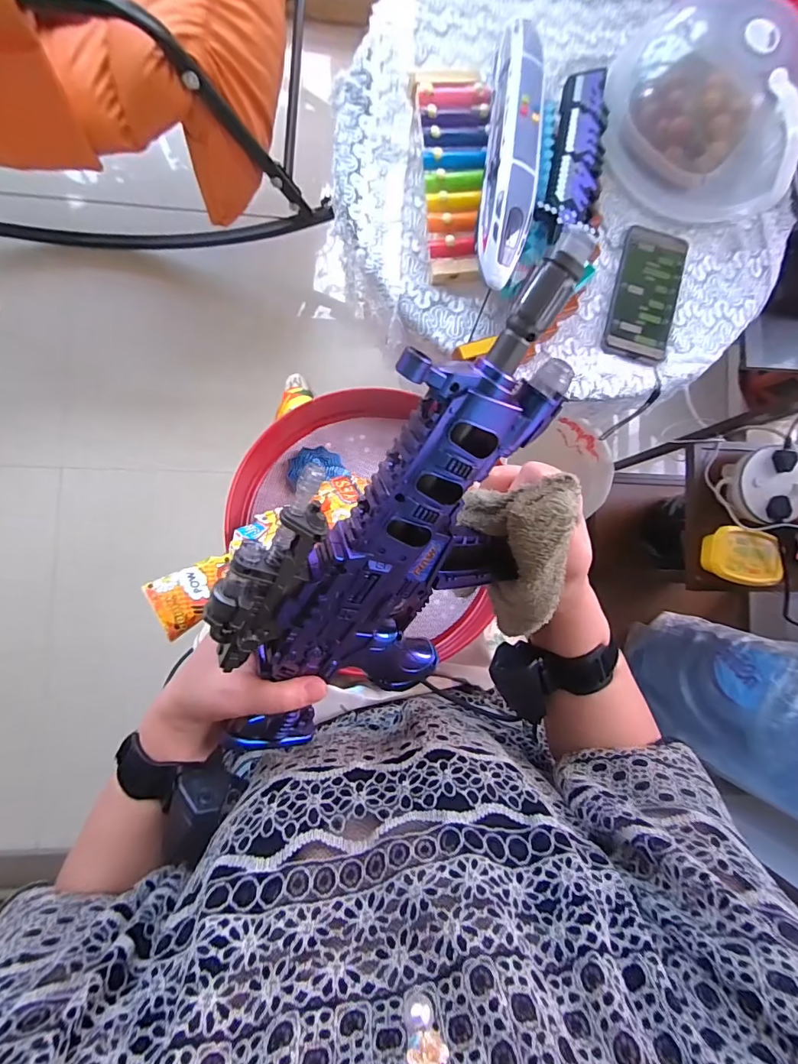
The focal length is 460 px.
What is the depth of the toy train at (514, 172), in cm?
46.8
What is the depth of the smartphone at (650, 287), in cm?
51.8
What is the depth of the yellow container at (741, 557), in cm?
67.1
